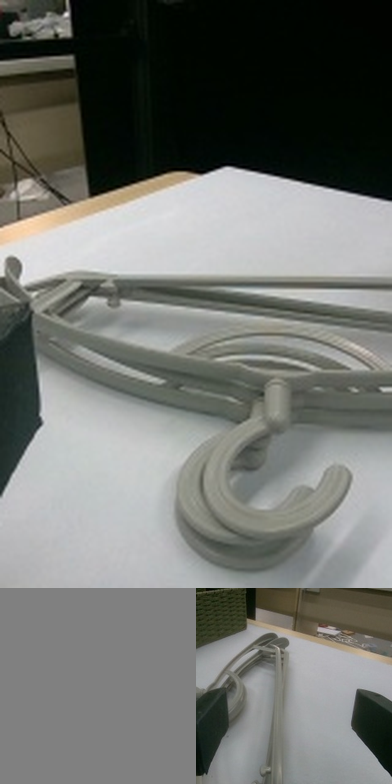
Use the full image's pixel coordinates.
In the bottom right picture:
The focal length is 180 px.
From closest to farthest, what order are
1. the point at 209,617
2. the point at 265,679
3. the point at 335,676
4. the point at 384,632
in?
the point at 265,679, the point at 335,676, the point at 209,617, the point at 384,632

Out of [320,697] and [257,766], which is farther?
[320,697]

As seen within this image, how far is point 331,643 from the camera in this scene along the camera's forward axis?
0.549 meters

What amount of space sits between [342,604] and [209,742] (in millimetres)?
1695

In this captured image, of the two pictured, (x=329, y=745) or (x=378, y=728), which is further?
(x=329, y=745)

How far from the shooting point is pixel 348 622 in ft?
5.236

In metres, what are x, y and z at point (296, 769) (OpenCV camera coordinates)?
(0.002, 0.095, 0.202)

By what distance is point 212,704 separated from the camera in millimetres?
78

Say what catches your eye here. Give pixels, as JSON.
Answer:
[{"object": "hangers", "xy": [278, 670]}]

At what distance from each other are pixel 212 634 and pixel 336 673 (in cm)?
31.8

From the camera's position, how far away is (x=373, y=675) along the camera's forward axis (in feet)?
1.261

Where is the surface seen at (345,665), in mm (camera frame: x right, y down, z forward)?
(112, -46, 410)

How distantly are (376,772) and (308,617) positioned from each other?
1.746 meters

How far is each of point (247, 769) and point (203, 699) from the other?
5.57 inches

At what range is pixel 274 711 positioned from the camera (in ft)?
0.812

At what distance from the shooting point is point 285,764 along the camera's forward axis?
0.205 m

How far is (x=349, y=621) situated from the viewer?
158.7 centimetres

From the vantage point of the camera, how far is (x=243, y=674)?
0.339 meters
